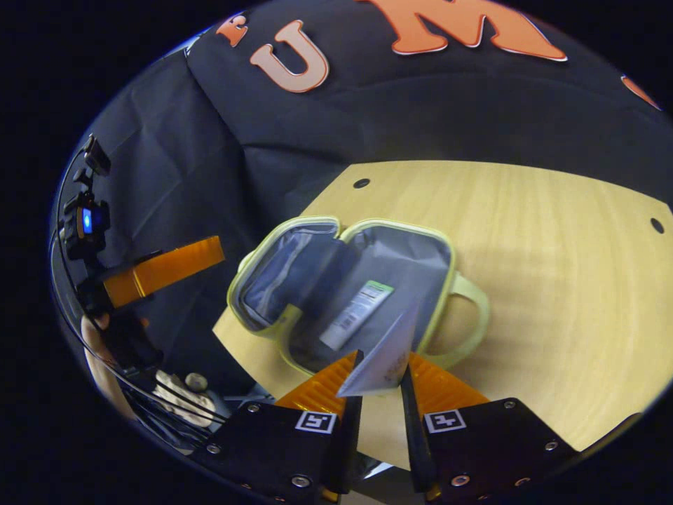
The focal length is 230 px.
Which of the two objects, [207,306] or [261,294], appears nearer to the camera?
[261,294]

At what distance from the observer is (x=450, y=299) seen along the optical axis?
31.0 cm

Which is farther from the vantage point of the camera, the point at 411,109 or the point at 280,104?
the point at 280,104

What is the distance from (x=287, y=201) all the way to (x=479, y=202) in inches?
28.41

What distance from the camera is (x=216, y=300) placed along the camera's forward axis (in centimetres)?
95.8

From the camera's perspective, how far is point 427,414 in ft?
0.198

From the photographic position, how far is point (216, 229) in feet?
2.911

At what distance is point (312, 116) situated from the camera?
1.888 ft

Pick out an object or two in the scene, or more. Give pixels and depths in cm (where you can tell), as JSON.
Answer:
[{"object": "open suitcase", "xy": [446, 280]}, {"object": "desk", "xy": [557, 280], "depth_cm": 22.3}, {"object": "tube", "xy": [385, 351]}]

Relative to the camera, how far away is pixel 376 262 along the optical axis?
1.401ft

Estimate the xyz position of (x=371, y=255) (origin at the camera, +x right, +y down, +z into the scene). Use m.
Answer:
(0.070, 0.007, 0.440)

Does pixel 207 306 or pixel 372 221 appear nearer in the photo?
pixel 372 221

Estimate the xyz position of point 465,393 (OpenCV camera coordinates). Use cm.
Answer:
(5.7, 7.6, 7.3)

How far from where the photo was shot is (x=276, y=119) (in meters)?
0.623

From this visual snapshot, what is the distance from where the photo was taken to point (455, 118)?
1.253ft

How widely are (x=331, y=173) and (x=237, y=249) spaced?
57.2 cm

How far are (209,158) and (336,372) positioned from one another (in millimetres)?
862

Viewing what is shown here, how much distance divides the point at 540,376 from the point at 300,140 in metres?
0.926
